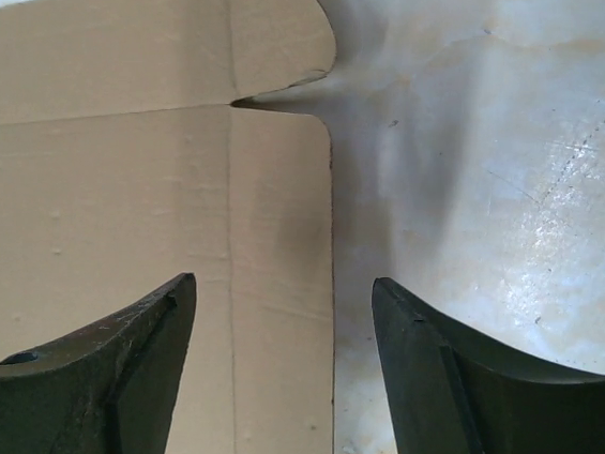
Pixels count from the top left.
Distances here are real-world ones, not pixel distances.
Kindly provide the distance between the point at [426, 351] and the point at [24, 66]. -> ~25.6 centimetres
Kindly provide the distance between the point at [12, 200] and the point at [426, 231]. -> ~24.0 centimetres
Kindly provide the distance between the point at [578, 317] and the point at [421, 348]. -> ~12.5 centimetres
